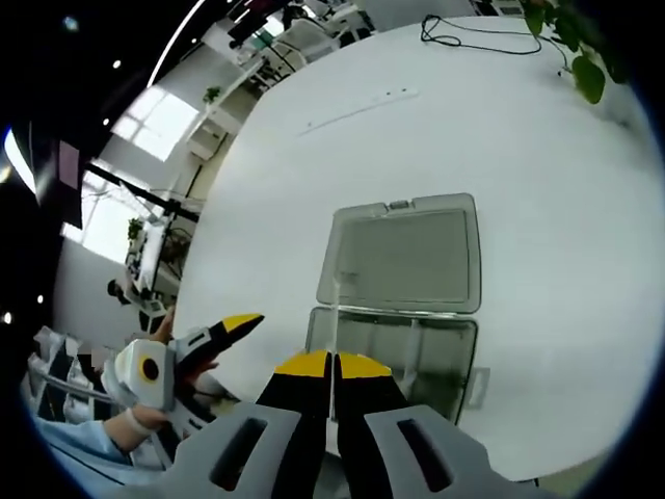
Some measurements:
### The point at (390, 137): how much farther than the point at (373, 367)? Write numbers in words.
twenty-one centimetres

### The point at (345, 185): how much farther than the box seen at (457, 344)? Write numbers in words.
fifteen centimetres

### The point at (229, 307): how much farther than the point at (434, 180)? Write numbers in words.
fifteen centimetres

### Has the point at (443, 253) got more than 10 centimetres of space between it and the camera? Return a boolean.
true

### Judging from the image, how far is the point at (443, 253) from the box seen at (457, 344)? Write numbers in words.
nine centimetres

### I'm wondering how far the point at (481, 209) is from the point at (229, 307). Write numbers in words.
forty-four centimetres

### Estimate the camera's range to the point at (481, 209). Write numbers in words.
twenty centimetres

